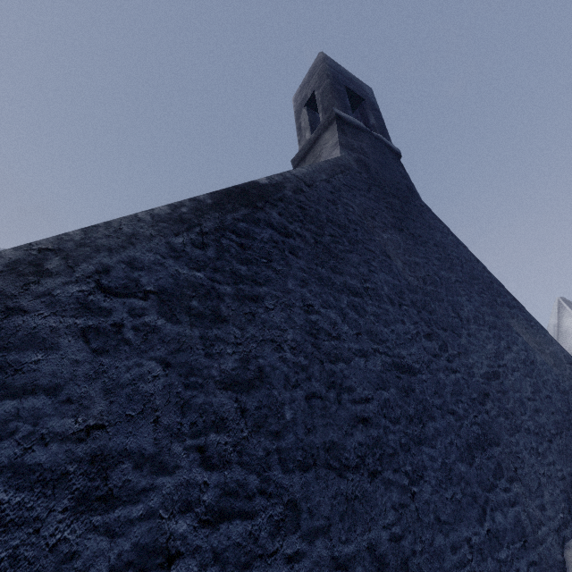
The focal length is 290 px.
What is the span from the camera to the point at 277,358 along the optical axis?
2133 mm

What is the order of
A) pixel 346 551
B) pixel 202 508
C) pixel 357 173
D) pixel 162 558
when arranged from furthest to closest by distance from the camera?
pixel 357 173 > pixel 346 551 > pixel 202 508 > pixel 162 558

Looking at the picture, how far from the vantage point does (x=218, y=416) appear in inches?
67.7

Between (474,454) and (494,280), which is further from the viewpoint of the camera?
(494,280)

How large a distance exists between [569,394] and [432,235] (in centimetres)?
341

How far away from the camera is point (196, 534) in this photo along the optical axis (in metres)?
1.42

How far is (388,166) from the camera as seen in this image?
519 cm

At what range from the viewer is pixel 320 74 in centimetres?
612

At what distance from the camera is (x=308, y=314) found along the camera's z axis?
8.27 feet

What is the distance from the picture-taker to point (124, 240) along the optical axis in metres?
1.85

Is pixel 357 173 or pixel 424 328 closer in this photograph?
pixel 424 328

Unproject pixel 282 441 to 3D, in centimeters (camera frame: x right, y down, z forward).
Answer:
(-2, 102, 189)

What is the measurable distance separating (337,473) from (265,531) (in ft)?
2.07

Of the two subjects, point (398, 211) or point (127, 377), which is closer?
point (127, 377)

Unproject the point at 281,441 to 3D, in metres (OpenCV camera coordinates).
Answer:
(-0.03, 1.02, 1.88)

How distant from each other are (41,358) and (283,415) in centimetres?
141

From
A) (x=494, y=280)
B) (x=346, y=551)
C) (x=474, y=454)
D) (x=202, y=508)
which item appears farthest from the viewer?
(x=494, y=280)

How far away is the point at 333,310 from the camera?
8.96ft

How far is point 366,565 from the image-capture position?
1855 millimetres

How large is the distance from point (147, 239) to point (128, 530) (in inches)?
62.2

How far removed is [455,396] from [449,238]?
118 inches

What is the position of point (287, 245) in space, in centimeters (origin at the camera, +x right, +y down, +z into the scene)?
(1, -39, 275)

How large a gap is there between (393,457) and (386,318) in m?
1.35
